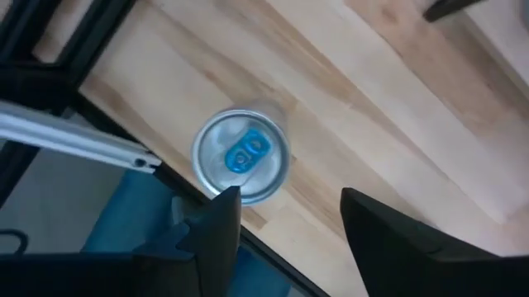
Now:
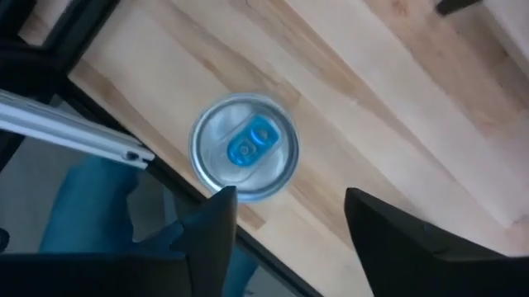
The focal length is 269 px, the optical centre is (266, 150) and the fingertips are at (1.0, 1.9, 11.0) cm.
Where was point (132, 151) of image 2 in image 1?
[140, 158]
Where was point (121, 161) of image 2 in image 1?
[129, 167]
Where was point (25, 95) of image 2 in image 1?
[40, 109]
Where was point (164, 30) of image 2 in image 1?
[167, 44]
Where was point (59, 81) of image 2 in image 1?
[71, 95]
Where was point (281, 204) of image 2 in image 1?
[281, 205]
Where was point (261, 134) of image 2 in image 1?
[255, 145]
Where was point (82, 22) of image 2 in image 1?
[91, 39]
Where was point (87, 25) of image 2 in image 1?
[95, 41]
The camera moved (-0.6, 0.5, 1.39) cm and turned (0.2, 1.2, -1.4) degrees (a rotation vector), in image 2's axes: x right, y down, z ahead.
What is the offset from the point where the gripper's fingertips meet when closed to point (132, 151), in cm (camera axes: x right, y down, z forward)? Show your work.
Match in image 1: (140, 158)
Lens distortion: small
Corrected for the turn = (140, 158) rotated by (-0.2, -1.2, 1.4) degrees = (133, 156)
Disparity in y = 156 - 151 = 5 px, too small to triangulate
Estimated depth ≈ 25.9 cm
Right of the camera = (x - centre x) * depth / focal length = (132 - 266) * 25.9 / 269 = -12.9 cm
Down from the camera = (y - centre y) * depth / focal length = (151 - 150) * 25.9 / 269 = 0.1 cm
From the fingertips = (right, down, depth) - fingertips = (-12.9, 0.1, 25.9) - (1.0, 1.9, 11.0) = (-13.9, -1.8, 14.9) cm
Between the fingers? no
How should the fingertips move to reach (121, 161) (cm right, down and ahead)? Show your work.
Match in image 1: (129, 167)
Lens distortion: small
Corrected for the turn = (129, 167) rotated by (-0.2, -1.2, 1.4) degrees = (121, 165)
Disparity in y = 165 - 161 = 4 px, too small to triangulate
Estimated depth ≈ 25.5 cm
Right of the camera ≈ -14.0 cm
Down from the camera ≈ 1.0 cm
From the fingertips = (right, down, depth) - fingertips = (-14.0, 1.0, 25.5) - (1.0, 1.9, 11.0) = (-15.0, -0.9, 14.5) cm
Between the fingers? no
